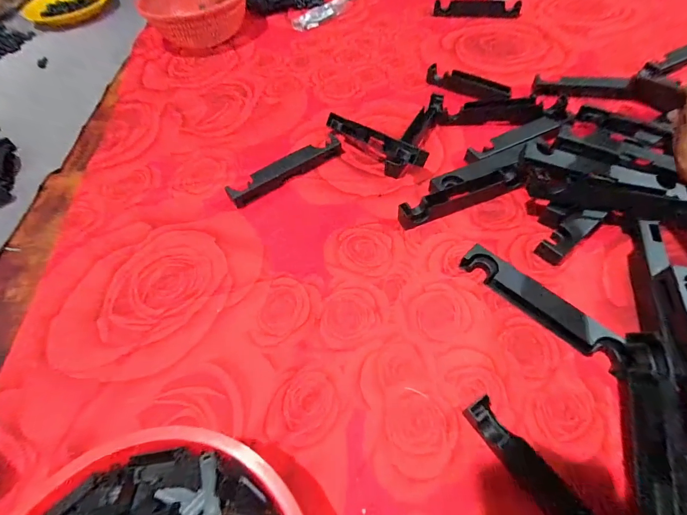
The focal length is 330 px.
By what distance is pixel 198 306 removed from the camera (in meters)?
0.40

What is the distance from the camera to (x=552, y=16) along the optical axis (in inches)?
30.21

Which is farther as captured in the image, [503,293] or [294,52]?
[294,52]

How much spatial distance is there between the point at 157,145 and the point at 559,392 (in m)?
0.70

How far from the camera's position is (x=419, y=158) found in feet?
1.53

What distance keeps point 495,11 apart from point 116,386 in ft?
3.49

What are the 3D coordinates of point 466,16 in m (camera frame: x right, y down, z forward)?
(0.298, -0.584, 0.791)

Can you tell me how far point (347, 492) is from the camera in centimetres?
28.5

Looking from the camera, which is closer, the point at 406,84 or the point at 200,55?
the point at 406,84

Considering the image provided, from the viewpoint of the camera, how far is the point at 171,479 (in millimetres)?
242

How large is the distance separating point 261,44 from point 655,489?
97.8 cm

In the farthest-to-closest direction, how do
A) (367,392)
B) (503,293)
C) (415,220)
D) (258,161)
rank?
(258,161)
(415,220)
(503,293)
(367,392)

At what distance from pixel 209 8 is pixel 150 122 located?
1.320 ft

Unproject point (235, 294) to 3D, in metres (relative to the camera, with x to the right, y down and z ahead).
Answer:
(-0.136, 0.046, 0.410)

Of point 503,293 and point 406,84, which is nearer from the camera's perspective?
point 503,293

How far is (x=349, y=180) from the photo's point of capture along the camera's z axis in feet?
1.67

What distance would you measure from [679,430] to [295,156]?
542mm

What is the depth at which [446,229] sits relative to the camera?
450 mm

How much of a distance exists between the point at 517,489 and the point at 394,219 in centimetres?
32.1

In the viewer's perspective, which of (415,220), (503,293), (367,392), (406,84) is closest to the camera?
(367,392)

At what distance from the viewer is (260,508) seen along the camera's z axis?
23.9cm

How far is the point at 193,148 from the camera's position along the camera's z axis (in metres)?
0.57

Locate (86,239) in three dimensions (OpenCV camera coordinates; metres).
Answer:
(-0.359, -0.025, 0.455)
